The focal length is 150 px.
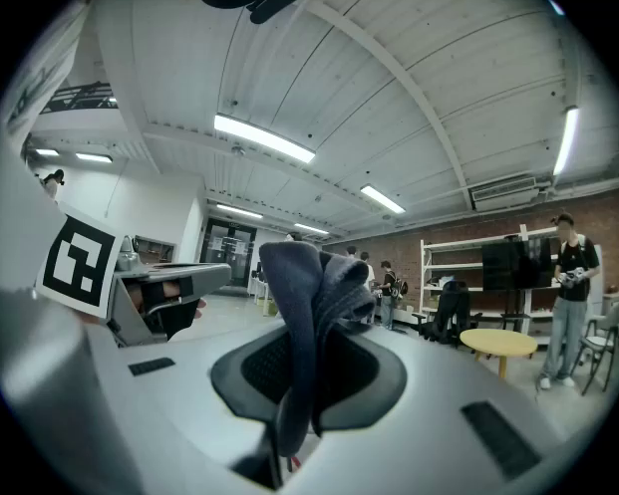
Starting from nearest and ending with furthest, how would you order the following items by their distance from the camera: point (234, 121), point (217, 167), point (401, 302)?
point (234, 121)
point (217, 167)
point (401, 302)

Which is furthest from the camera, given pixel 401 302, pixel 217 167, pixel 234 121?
pixel 401 302

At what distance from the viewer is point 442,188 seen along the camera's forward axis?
2197 millimetres

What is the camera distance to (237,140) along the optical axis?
70.39 inches

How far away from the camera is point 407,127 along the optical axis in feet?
4.224

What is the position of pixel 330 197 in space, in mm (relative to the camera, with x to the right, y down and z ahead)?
(472, -1128, 3249)

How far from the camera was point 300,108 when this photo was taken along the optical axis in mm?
1283

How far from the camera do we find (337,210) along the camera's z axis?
153.32 inches

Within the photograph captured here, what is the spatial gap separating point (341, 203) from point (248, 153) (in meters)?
2.303

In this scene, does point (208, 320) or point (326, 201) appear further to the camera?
point (326, 201)

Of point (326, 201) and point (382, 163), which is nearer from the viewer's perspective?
point (382, 163)

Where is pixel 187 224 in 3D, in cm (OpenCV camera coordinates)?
(-251.4, -46.1, 258.0)

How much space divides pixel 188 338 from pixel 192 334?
0.137m

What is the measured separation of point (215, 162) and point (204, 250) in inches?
131.43

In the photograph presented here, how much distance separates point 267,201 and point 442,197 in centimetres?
412.6

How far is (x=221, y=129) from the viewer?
47.43 inches

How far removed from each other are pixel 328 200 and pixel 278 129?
6.636ft

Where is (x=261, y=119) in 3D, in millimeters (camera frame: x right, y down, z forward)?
(-589, -1557, 1426)

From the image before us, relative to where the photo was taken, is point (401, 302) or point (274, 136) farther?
point (401, 302)

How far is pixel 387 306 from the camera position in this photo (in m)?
2.926

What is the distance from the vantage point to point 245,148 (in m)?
1.940

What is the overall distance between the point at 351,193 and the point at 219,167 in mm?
2689

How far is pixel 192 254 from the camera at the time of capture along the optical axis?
11.010ft
